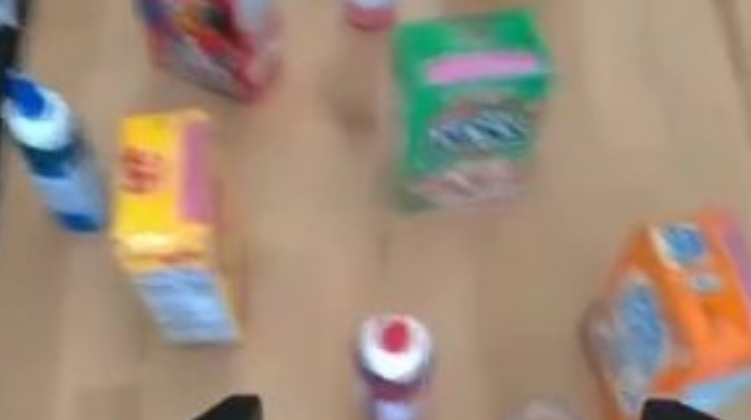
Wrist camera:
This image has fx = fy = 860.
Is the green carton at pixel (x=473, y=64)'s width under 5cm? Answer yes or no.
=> no
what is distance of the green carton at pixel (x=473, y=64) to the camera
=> roughly 40.9cm
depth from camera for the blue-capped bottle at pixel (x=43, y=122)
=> roughly 42.6cm
